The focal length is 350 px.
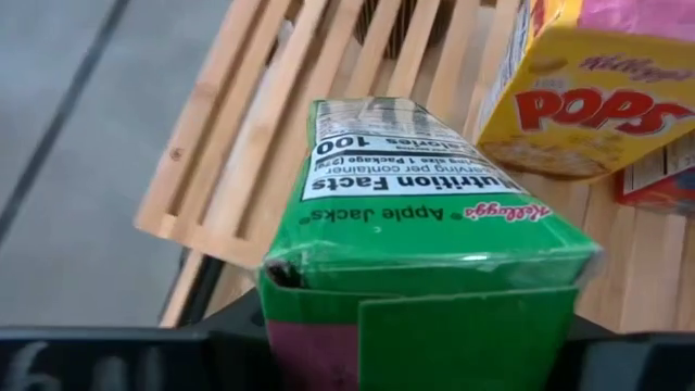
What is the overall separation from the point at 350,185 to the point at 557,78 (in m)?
0.113

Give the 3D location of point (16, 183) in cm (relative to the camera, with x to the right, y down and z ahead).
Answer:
(-137.9, -6.4, 144.2)

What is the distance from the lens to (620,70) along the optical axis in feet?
0.392

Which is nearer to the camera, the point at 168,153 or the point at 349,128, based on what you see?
the point at 349,128

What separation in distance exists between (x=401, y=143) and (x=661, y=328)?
0.690ft

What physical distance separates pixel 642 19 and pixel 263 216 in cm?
19.9

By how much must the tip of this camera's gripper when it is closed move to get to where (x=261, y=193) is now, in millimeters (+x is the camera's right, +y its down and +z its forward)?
(-69, -22, 123)

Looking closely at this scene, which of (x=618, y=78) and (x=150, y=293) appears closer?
(x=618, y=78)

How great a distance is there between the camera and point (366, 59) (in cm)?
24.4

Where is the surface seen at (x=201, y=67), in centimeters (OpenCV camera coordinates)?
(-62.3, -54.8, 146.8)

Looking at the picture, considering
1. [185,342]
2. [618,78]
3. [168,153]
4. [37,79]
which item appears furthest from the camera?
[37,79]

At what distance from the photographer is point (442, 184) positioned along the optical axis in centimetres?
6.3

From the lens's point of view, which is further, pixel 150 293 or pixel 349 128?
pixel 150 293

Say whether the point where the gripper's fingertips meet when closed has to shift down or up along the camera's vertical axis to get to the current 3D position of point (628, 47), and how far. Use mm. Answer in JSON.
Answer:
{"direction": "up", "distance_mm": 67}

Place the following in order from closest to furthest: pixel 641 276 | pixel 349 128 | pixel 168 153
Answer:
pixel 349 128 → pixel 641 276 → pixel 168 153

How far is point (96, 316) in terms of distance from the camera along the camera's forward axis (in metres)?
1.286

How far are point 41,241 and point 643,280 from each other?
1.819 m

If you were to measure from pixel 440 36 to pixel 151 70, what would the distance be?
159.9 cm

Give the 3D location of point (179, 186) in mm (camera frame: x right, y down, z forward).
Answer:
(-115, -8, 237)

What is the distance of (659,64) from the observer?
0.369 ft

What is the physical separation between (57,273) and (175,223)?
1.525m

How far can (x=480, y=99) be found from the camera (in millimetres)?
230

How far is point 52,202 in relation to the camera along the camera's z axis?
55.34 inches

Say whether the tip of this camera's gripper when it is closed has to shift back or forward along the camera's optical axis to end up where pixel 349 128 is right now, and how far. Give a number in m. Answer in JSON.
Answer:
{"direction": "back", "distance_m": 0.019}

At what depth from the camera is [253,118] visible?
0.246m

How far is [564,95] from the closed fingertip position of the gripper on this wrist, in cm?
10.1

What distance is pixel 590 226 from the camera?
206mm
